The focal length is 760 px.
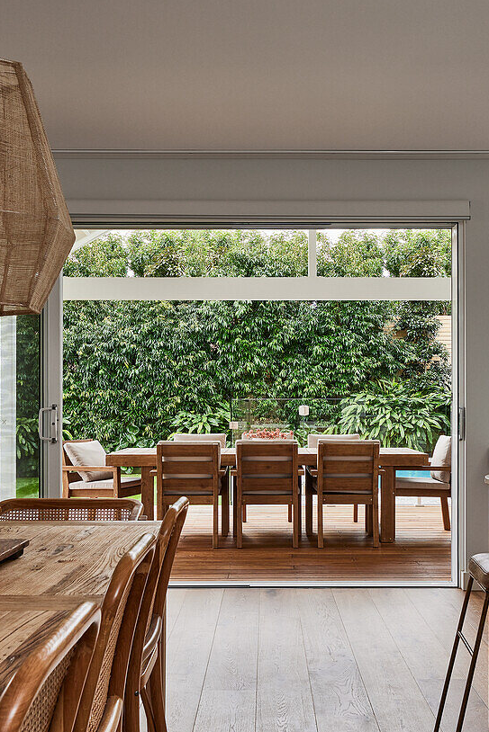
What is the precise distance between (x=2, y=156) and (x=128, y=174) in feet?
10.2

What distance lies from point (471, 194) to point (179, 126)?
6.25 feet

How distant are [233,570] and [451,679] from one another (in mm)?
2223

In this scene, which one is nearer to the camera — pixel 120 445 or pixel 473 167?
pixel 473 167

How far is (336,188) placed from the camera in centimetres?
485

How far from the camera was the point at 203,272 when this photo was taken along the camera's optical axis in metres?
9.33

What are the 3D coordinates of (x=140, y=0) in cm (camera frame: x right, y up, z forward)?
(-40, 141, 299)

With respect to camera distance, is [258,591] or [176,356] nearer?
[258,591]

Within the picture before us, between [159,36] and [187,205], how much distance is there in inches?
61.7

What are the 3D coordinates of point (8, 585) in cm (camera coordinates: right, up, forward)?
(-54, -50, 172)

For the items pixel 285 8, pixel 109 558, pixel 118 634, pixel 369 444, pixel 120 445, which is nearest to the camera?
pixel 118 634

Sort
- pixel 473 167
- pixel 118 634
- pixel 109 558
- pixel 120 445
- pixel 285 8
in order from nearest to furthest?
pixel 118 634, pixel 109 558, pixel 285 8, pixel 473 167, pixel 120 445

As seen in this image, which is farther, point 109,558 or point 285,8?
point 285,8

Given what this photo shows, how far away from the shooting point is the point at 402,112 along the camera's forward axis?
4156 mm

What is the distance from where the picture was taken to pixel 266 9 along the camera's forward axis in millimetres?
3058

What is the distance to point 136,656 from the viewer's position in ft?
5.95

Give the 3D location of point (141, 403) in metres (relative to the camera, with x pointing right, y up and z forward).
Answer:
(-1.23, -0.45, 9.14)

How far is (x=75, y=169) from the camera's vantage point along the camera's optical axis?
16.0 feet

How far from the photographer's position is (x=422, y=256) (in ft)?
30.2

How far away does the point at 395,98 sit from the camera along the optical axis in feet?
13.0

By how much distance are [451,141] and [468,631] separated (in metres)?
2.82

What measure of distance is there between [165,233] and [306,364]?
231cm

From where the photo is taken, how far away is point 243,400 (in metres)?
9.13
